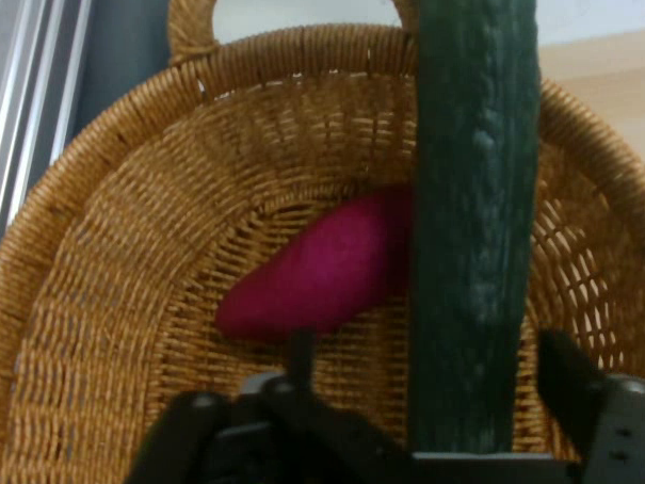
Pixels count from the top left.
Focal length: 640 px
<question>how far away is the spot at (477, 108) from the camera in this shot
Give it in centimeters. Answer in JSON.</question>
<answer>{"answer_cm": 17.1}</answer>
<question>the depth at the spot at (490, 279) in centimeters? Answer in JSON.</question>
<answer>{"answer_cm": 17.7}</answer>
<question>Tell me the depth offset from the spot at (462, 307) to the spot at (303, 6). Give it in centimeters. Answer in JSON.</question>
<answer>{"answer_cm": 16.2}</answer>
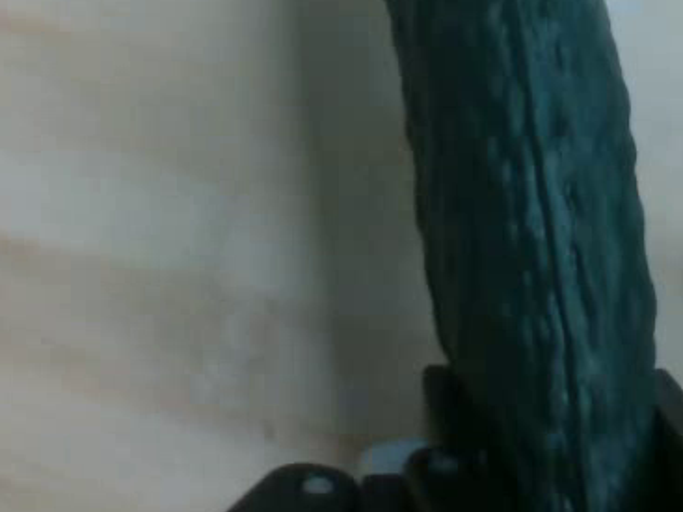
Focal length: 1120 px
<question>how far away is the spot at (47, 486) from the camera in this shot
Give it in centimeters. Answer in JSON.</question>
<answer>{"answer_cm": 22.9}</answer>
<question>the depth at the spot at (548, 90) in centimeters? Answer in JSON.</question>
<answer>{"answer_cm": 15.2}</answer>
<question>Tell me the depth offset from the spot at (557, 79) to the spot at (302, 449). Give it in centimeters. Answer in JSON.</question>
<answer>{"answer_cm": 7.5}</answer>
